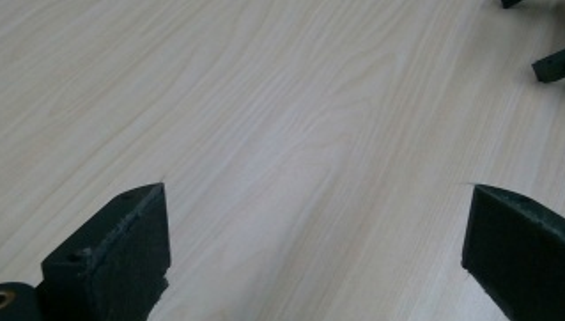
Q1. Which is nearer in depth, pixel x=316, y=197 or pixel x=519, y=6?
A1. It looks like pixel x=316, y=197 is nearer.

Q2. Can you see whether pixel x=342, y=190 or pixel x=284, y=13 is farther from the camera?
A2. Pixel x=284, y=13 is more distant.

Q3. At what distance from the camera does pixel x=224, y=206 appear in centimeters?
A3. 24.2 centimetres.

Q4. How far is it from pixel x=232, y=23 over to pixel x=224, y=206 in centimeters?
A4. Approximately 17.1 centimetres.

